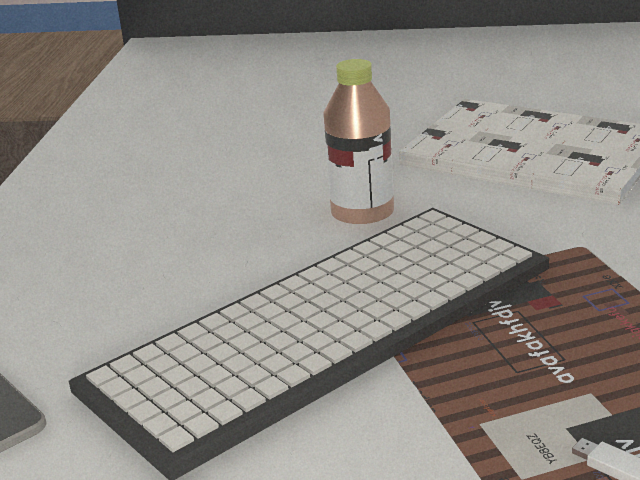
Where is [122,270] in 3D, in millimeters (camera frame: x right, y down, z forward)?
(-167, 26, 905)

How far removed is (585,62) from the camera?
126.9 centimetres

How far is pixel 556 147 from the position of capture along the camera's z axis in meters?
1.025

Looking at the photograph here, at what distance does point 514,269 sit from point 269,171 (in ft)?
1.047

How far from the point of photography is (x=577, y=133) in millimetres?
1051

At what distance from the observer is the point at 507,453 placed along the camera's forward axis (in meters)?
0.663

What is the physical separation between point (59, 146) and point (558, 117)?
53.1 cm

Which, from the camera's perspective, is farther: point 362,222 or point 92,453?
point 362,222

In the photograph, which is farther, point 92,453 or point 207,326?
point 207,326

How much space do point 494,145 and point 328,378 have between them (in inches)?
15.83

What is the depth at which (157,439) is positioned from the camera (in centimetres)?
67.8

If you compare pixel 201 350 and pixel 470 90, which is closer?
pixel 201 350

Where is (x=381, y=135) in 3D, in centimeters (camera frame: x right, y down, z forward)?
(5.3, -9.0, 91.5)

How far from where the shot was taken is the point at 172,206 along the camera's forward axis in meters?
1.007

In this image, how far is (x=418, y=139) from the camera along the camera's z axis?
106.7cm

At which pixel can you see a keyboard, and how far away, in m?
[299, 338], 0.762 m

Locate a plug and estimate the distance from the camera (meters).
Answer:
(608, 459), 0.640 meters

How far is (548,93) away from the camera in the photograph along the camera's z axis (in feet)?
3.904

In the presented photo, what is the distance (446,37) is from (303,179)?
444 mm
